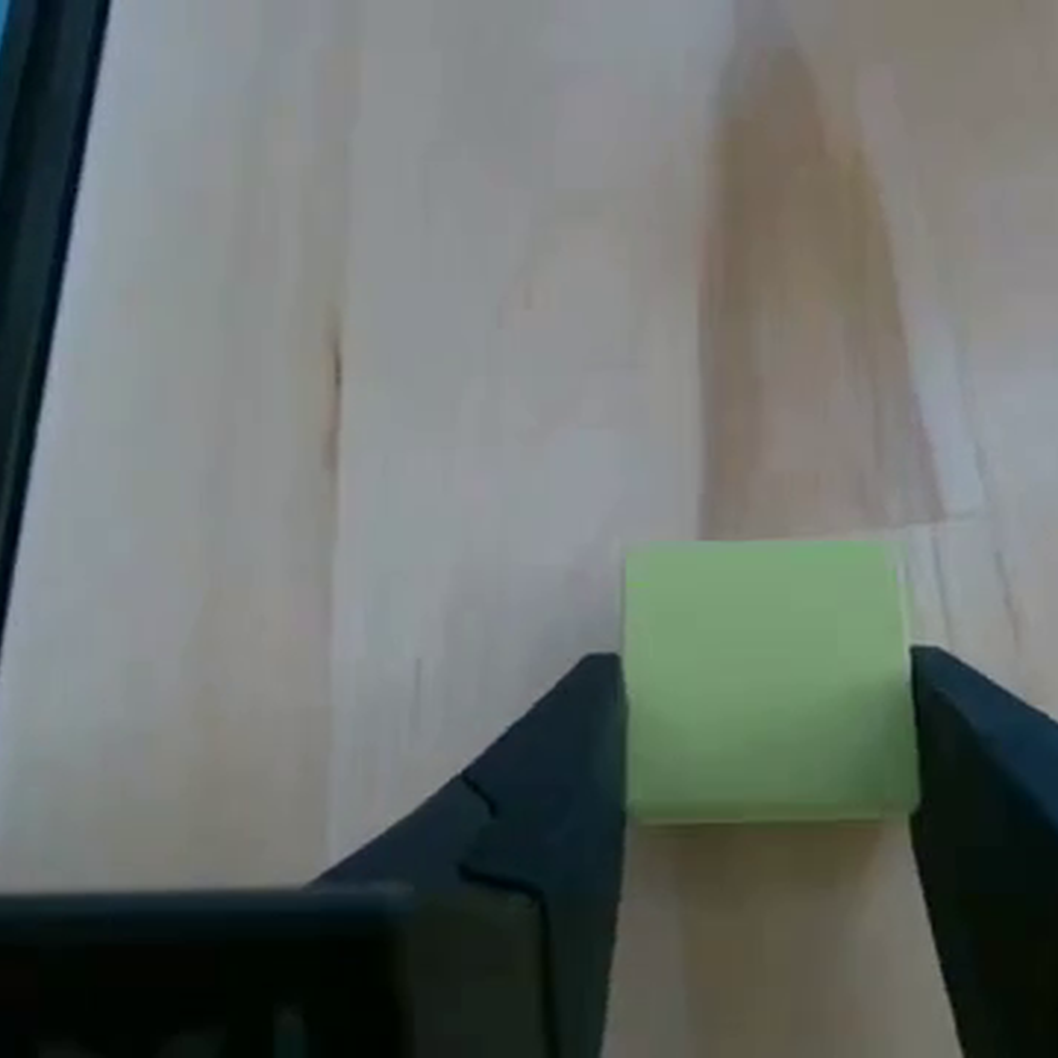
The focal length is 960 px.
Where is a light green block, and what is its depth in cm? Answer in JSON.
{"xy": [762, 621], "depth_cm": 10.1}
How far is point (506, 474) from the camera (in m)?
0.127
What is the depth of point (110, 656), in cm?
12.7
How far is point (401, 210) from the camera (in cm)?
14.4
